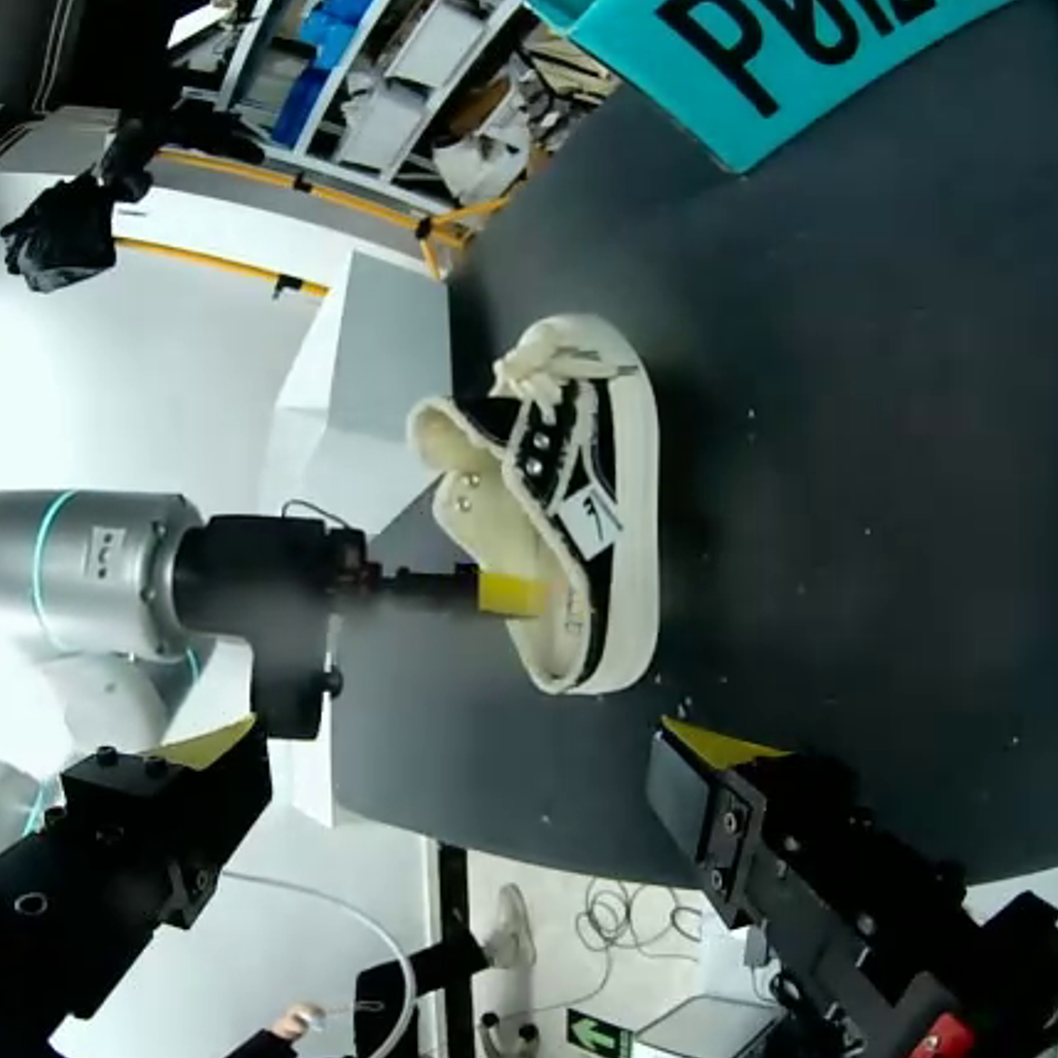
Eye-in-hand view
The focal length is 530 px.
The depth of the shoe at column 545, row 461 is 272 millimetres.
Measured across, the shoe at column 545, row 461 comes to 123 millimetres.
